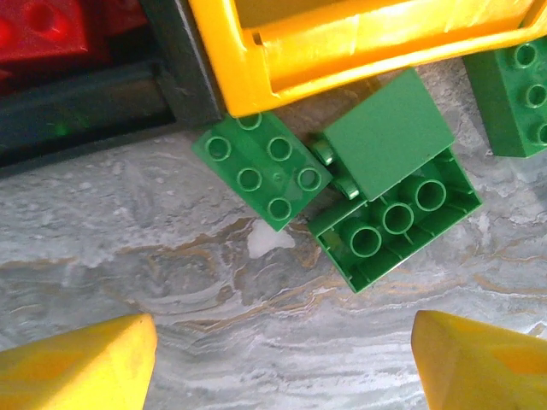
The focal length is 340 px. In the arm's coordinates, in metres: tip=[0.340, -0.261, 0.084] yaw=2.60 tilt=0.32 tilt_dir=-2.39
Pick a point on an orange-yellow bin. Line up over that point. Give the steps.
Orange-yellow bin: pixel (359, 38)
Spot straight below the gripper: (269, 261)
Offset right in the image: about 0.025 m
Offset up in the image: about 0.084 m
Image right, in the arm's axes = (cos(yaw), sin(yaw)) = (cos(2.60), sin(2.60)) = (-0.857, 0.516)
Image up, in the arm's axes = (-sin(yaw), cos(yaw)) = (-0.516, -0.857)
Move = offset right * image right + offset up * image up = 0.025 * (-0.857, 0.516) + 0.084 * (-0.516, -0.857) = (-0.065, -0.059) m
Target = tip + move = (0.340, -0.261) + (-0.065, -0.059) = (0.275, -0.320) m
Distance to move = sqrt((-0.065)^2 + (-0.059)^2) = 0.088 m
Lined up to begin with (within 0.02 m)? 0.088 >= 0.02, so no
